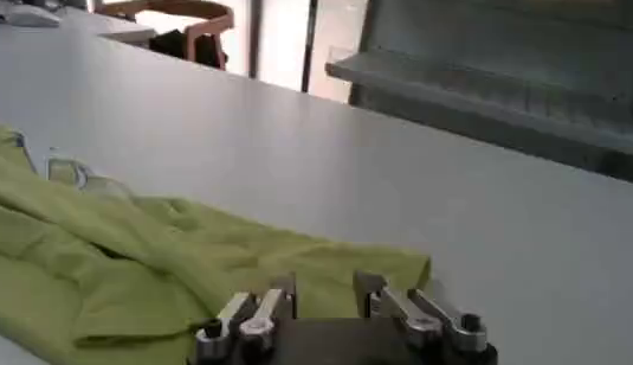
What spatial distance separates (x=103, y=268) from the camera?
0.887 feet

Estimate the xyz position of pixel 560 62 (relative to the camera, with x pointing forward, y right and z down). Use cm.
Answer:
(125.7, 77.9, -38.3)

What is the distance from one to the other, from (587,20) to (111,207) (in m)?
1.401

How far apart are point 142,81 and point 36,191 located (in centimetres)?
38.5

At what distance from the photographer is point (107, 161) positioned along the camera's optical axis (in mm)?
417

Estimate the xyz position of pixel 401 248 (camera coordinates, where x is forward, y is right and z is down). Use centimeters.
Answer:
(34.1, 7.5, 5.8)

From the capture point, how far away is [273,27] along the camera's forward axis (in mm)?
1948

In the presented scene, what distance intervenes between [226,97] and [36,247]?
1.360 feet

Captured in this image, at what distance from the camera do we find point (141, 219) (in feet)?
1.072

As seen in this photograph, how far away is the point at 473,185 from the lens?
470mm

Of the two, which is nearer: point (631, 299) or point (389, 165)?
point (631, 299)

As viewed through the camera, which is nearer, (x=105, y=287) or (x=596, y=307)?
(x=105, y=287)

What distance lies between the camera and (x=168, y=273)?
278 mm

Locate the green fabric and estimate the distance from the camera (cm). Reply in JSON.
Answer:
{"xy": [114, 261], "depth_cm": 27.7}

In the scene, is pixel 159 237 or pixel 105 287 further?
pixel 159 237

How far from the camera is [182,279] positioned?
0.270m

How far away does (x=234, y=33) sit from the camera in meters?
2.079

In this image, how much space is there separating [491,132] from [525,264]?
3.803ft
